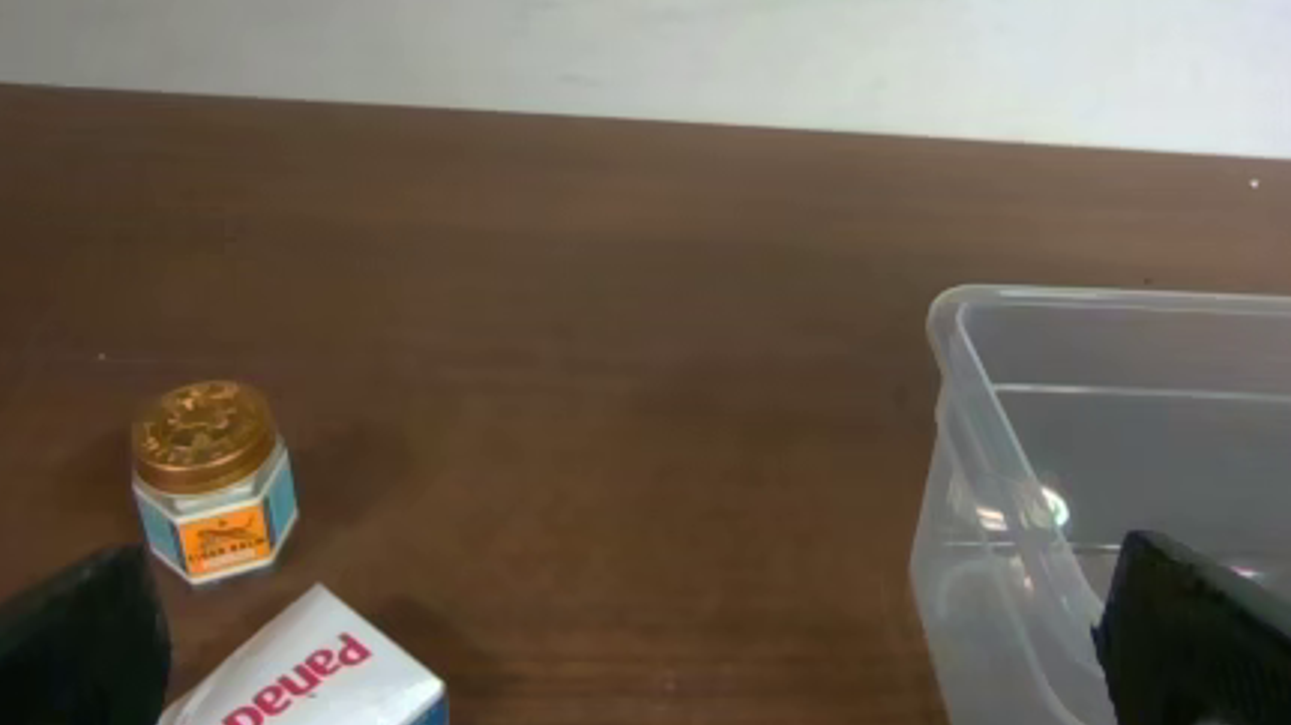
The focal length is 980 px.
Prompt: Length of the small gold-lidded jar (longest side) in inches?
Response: 2.3

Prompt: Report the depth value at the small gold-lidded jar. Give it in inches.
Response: 10.7

